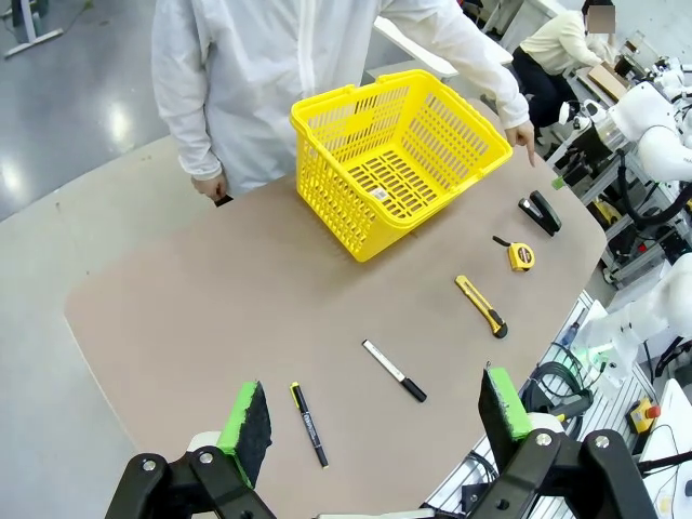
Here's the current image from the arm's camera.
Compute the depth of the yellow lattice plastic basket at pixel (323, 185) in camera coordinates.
~0.604 meters
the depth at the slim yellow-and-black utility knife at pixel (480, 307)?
~0.704 meters
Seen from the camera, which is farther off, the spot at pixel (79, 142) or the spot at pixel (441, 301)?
the spot at pixel (79, 142)
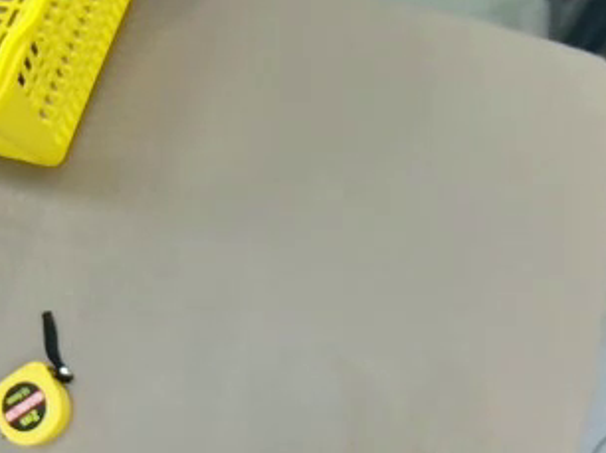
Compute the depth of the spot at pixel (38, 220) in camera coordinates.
~0.572 meters
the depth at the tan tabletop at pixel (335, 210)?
~0.564 meters
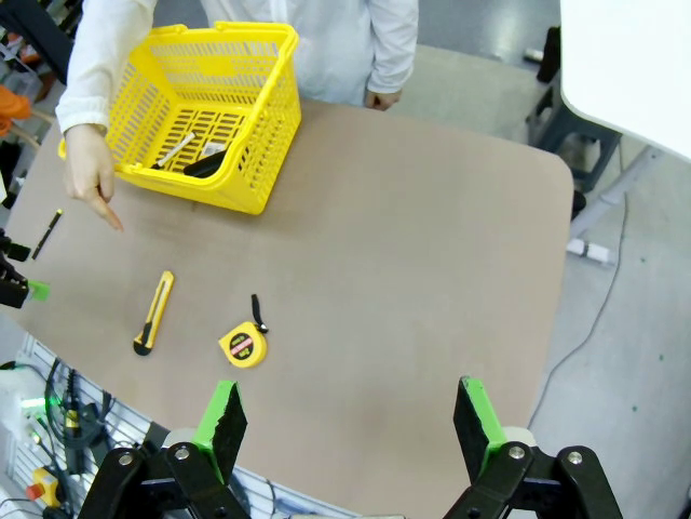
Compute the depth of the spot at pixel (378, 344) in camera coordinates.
~0.527 meters
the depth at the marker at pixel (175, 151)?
~0.637 meters
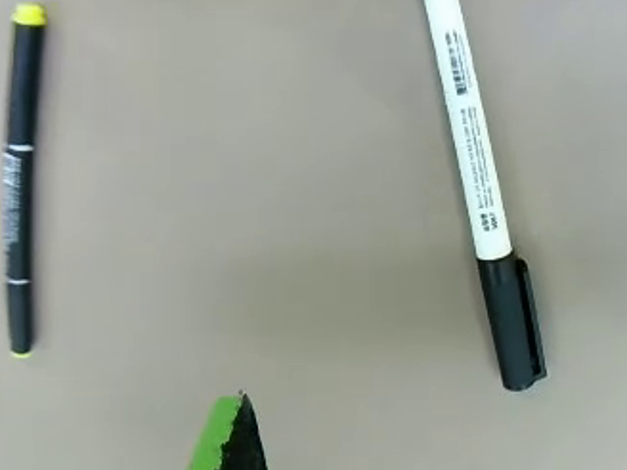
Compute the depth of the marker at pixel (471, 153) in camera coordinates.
~0.206 meters
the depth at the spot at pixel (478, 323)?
~0.228 meters
